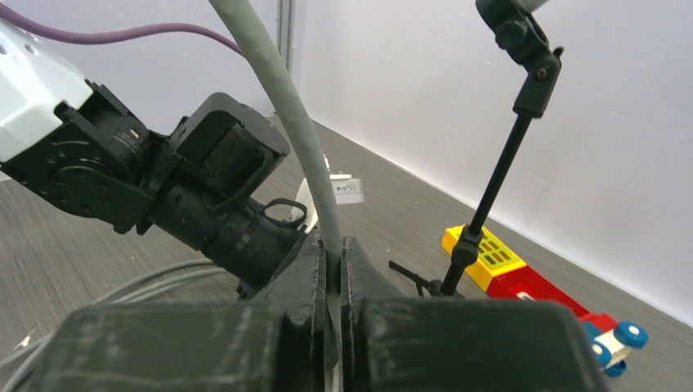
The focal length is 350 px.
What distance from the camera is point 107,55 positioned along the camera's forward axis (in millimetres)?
608

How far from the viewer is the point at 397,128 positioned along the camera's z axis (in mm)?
730

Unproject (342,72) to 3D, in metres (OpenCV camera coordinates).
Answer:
(0.001, -0.282, 0.776)

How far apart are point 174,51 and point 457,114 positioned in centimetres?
55.3

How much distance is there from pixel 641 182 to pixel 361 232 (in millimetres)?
397

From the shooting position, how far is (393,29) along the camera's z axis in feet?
2.166

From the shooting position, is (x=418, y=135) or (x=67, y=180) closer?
(x=67, y=180)

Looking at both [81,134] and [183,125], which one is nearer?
[81,134]

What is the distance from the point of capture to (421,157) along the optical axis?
71.3 cm

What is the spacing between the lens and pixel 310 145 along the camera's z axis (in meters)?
0.092

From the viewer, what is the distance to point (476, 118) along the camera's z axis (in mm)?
611

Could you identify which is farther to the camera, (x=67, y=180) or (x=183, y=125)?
(x=183, y=125)

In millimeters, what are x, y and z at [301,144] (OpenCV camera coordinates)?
(-10, -15, 91)

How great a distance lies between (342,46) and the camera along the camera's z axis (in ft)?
2.479

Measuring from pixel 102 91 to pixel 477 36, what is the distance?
53.6cm

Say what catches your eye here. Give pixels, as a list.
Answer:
- grey cable [298, 131]

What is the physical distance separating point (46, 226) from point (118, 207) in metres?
0.327

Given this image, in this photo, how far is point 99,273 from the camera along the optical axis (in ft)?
1.349
